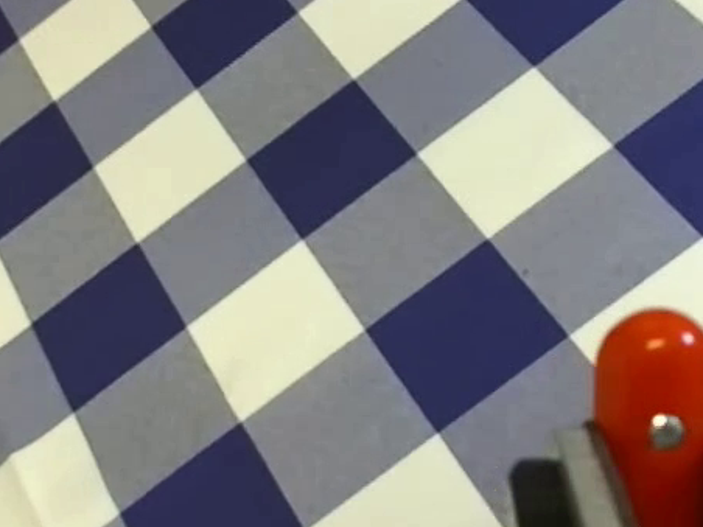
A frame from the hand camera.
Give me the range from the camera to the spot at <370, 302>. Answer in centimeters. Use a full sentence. The range from the camera to the spot at <370, 302> is 34.0 centimeters.
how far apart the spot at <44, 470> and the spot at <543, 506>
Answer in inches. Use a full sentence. The direct distance between the spot at <44, 470> and the spot at <543, 506> works out to 9.6 inches.
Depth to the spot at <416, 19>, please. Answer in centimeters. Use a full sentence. The spot at <416, 19> has a depth from the camera of 39.1 centimeters.
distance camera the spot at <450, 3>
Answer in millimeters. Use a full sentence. The spot at <450, 3> sits 389 millimeters from the camera.
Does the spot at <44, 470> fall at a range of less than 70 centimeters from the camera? yes
